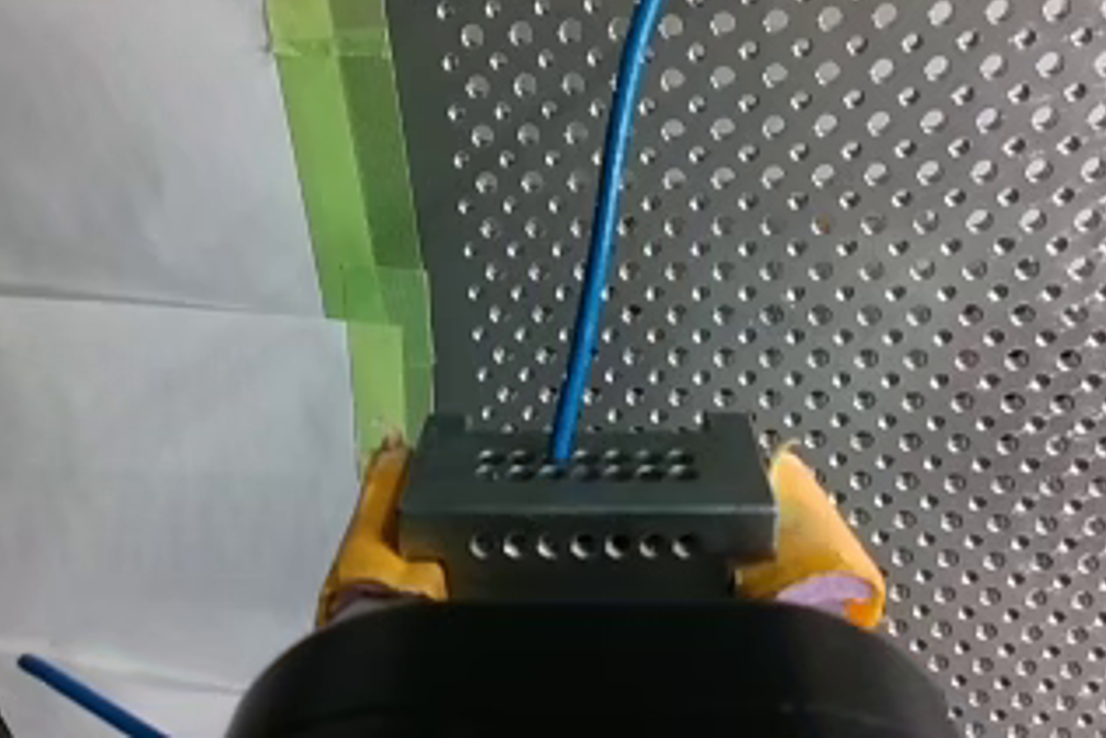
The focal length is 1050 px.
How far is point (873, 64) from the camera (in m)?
0.403
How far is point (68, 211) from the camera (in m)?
0.493
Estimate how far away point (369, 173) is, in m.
0.455
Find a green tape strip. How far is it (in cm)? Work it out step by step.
Pixel: (355, 236)
Edge pixels: (301, 174), (405, 159)
Size in pixels = sqrt((405 - 301)**2 + (174 - 159)**2) = 105 px
Physical size ~ 4.8 cm
Depth = focal length * physical size / size in pixels = 1050 * 4.8 / 105 = 48.0 cm
